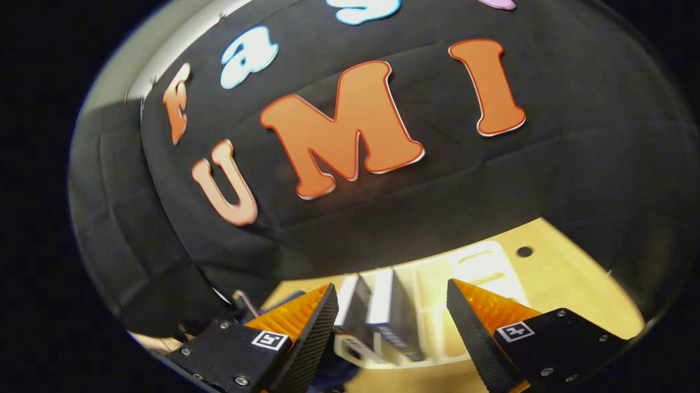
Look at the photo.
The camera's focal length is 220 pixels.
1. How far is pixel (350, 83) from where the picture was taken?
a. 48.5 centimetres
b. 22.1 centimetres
a
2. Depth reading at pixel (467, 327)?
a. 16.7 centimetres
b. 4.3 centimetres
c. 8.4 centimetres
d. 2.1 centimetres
c
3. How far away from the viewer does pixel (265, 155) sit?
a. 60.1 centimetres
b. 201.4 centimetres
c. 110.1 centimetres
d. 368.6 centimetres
a
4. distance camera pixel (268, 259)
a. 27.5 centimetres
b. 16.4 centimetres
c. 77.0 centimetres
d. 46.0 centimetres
c
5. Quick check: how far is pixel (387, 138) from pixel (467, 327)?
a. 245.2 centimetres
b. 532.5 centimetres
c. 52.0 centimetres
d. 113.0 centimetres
c
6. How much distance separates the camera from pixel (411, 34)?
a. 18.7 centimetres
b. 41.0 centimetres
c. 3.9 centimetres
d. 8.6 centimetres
b
